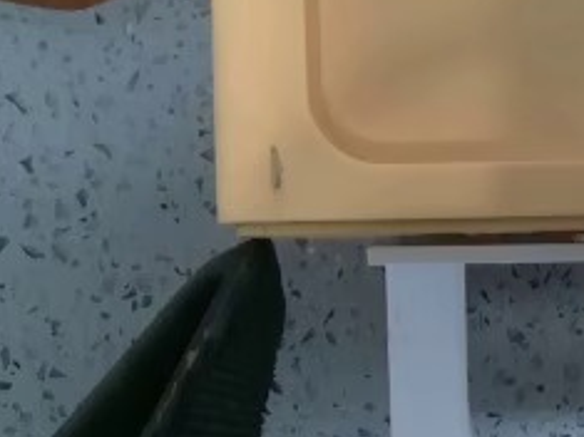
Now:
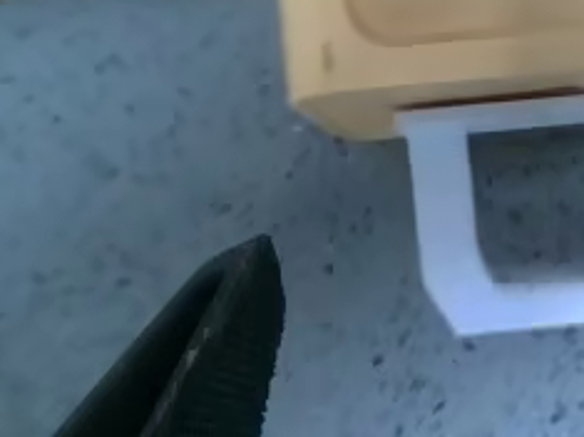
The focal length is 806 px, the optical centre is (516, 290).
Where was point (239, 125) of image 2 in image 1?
[171, 196]
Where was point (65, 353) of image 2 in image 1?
out of view
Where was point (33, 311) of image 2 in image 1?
out of view
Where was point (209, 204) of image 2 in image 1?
[124, 294]
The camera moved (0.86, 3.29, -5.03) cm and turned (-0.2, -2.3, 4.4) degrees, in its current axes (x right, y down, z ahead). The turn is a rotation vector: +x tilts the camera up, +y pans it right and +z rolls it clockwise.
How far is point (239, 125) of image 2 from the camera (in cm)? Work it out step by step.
In image 1: (171, 196)
Lens distortion: small
Without the rotation = (171, 196) rotated by (0.2, 2.3, -4.4) degrees = (202, 220)
Parallax in y = 220 − 125 = 95 px
Pixels from centre = 220 − 290 = -70 px
Depth = (focal length × move down − pixels from centre × move ahead) / parallax = (806 × 3.29 − (-70) × (-5.03)) / 95 = (2651.74 − 352.1) / 95 = 2299.64 / 95 = 24.2 cm
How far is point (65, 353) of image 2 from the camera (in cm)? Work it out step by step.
In image 1: out of view, so can't triangulate
Depth by eye ≈ 24.3 cm
